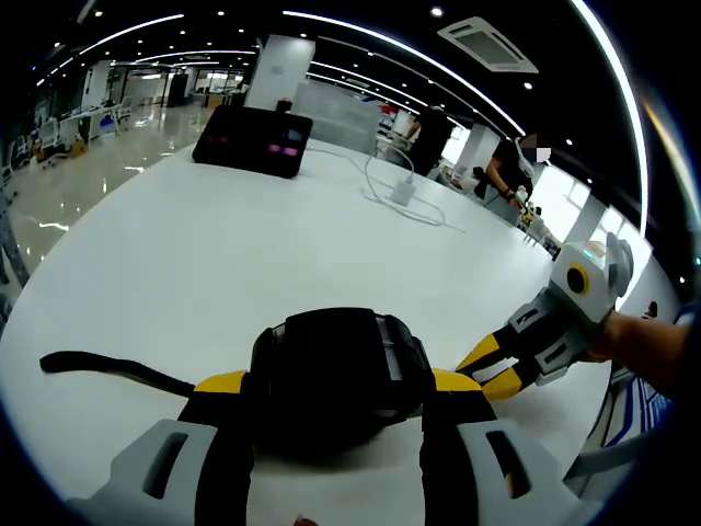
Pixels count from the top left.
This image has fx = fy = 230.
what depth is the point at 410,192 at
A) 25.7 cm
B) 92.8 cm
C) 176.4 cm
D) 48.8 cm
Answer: D
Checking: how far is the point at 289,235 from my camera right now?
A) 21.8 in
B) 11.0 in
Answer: B
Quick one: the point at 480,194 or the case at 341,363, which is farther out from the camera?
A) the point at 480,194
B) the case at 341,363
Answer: A
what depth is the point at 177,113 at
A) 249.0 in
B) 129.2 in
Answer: B
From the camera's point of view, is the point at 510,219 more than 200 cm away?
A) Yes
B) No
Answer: B
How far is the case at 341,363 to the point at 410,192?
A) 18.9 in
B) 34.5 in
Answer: A
